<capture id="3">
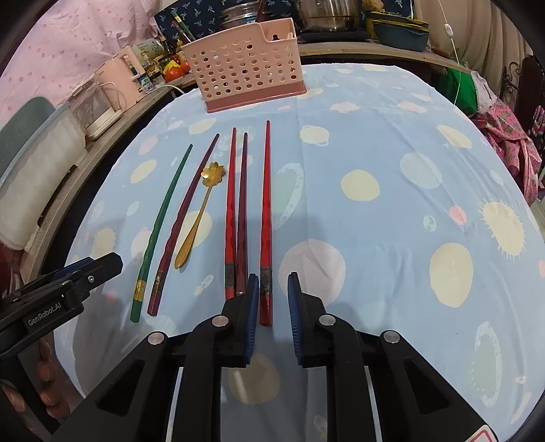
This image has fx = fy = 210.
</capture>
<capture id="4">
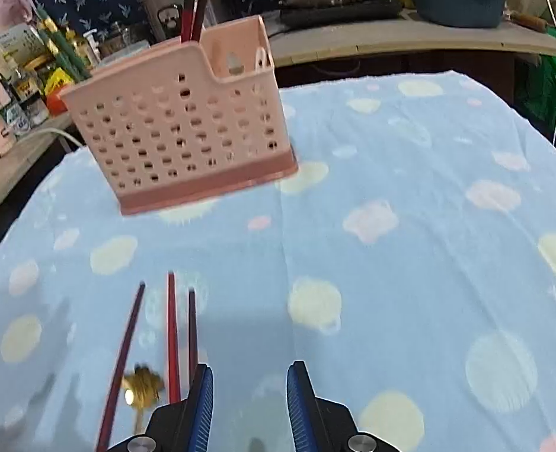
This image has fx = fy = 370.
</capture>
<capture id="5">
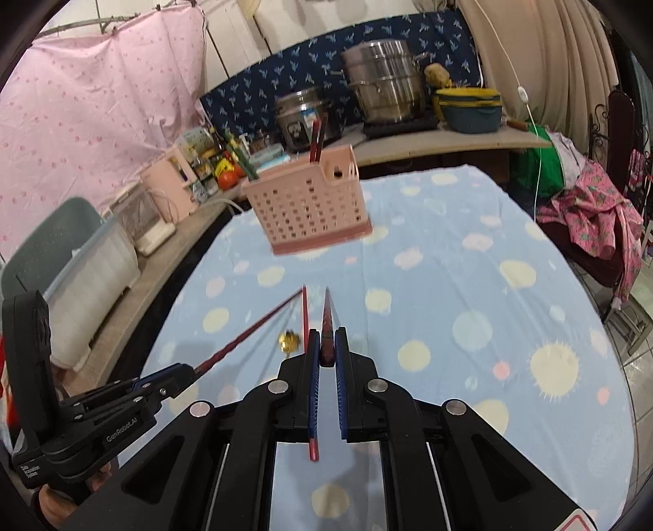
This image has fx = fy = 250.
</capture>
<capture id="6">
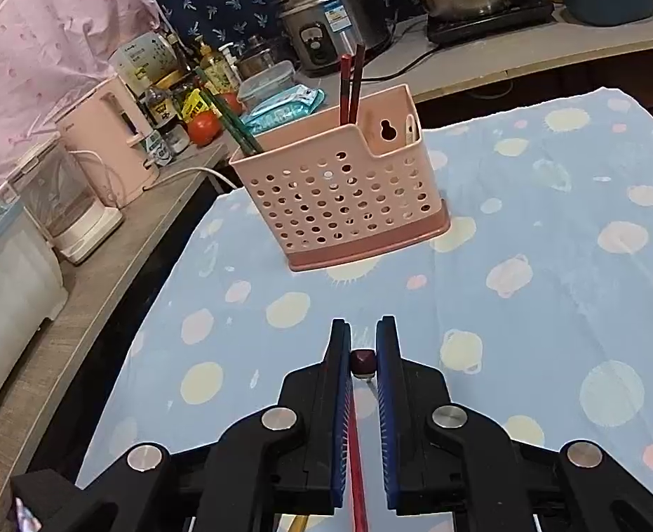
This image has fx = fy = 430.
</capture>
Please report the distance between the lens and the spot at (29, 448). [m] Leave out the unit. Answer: 0.400
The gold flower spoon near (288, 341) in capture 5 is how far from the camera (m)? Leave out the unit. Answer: 0.297
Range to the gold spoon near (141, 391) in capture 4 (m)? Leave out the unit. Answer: 0.195
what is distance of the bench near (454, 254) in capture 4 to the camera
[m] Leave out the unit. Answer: 0.230
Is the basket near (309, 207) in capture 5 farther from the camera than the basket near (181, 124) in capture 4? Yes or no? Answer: yes
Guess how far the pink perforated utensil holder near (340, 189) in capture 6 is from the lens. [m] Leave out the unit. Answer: 0.418
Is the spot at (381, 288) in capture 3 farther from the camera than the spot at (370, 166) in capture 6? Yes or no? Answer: no
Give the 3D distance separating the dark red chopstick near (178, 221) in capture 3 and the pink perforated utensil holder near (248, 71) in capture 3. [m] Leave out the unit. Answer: 0.268
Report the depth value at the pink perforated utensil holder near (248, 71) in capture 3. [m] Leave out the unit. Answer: 0.273
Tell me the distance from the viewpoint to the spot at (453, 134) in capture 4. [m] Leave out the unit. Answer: 0.348
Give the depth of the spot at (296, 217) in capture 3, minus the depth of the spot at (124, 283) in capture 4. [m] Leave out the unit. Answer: -0.111
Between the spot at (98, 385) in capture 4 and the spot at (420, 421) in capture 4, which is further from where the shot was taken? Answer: spot at (98, 385) in capture 4
